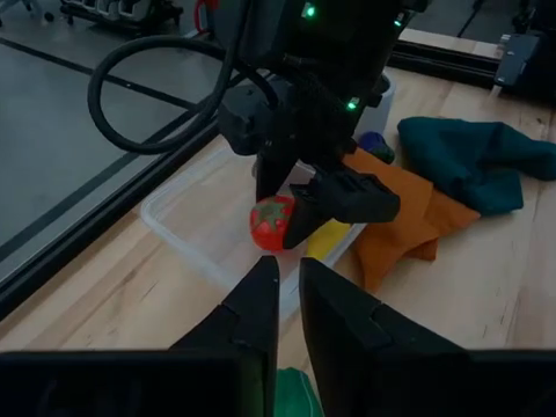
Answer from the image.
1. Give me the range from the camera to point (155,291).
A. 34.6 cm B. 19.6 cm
A
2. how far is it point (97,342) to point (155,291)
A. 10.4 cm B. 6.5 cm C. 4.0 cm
B
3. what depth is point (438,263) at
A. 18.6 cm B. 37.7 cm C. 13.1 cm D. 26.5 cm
B
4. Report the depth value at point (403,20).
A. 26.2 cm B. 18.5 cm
A
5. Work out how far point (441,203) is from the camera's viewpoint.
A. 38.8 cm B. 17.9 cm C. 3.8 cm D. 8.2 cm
A
